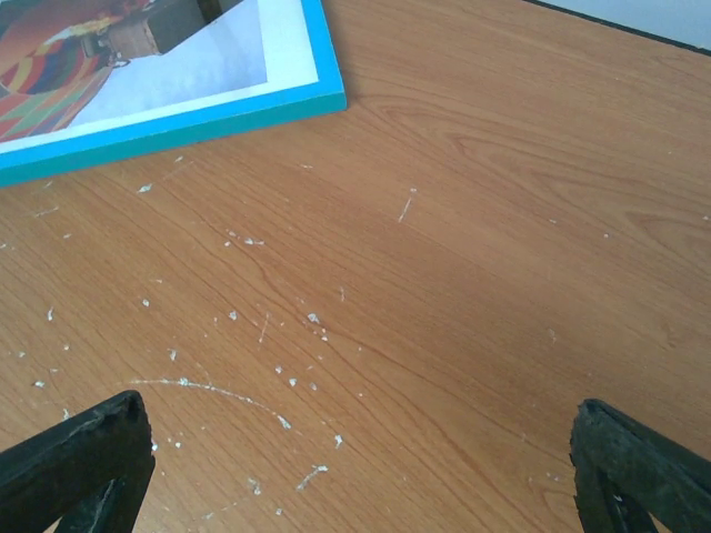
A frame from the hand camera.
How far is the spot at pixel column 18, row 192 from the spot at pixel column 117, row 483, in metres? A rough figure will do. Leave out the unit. 0.40
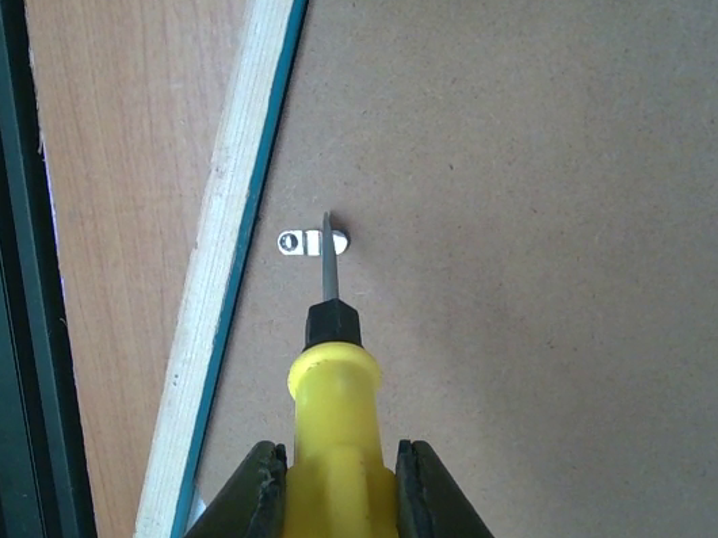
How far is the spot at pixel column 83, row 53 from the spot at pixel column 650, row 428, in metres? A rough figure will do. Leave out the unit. 0.23
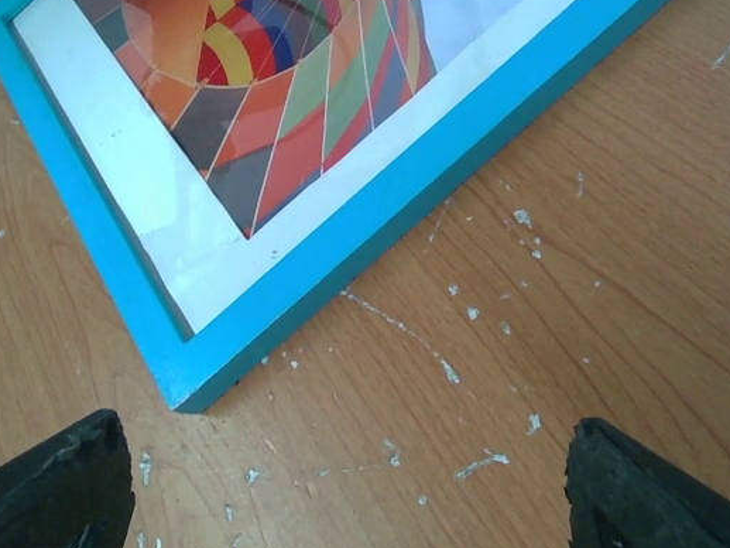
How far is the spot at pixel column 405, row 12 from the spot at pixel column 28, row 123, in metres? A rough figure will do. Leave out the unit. 0.23
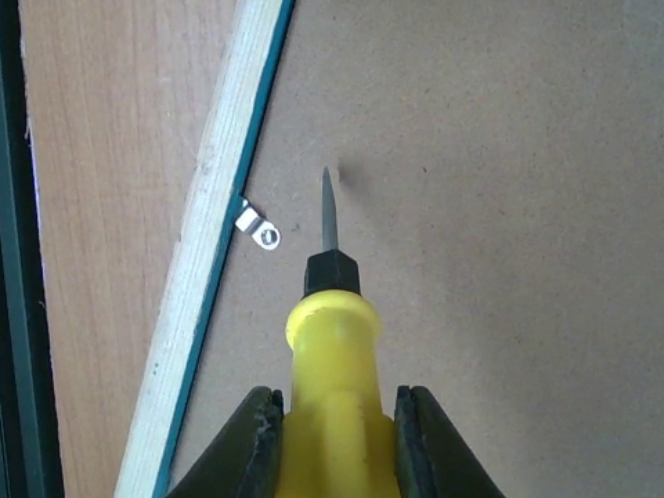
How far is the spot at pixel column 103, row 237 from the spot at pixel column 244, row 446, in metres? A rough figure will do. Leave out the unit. 0.16
